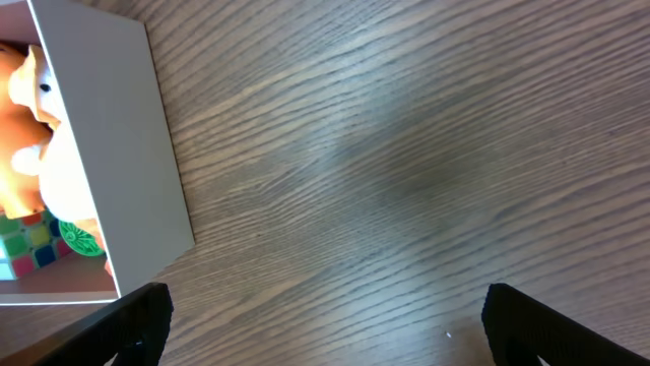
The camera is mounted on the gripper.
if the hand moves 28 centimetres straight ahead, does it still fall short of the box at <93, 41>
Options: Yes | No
No
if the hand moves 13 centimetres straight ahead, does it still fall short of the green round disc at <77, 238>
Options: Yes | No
Yes
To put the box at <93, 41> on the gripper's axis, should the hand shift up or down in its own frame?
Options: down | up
up
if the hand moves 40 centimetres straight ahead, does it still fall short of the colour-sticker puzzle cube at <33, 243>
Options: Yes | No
No
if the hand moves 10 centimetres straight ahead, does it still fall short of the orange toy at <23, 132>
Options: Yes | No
Yes
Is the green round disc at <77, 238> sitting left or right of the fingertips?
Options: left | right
left
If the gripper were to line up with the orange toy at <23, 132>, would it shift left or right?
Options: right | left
left
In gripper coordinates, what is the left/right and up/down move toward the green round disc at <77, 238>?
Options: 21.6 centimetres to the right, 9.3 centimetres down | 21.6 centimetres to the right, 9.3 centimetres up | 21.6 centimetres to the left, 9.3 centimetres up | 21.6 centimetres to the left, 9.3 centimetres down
21.6 centimetres to the left, 9.3 centimetres down
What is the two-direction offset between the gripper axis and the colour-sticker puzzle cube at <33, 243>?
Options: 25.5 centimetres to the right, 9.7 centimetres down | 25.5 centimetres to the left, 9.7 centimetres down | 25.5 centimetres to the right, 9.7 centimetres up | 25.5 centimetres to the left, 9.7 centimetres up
25.5 centimetres to the left, 9.7 centimetres down
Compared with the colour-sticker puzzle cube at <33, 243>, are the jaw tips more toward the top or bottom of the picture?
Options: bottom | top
bottom
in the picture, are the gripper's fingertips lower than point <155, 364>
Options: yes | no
no
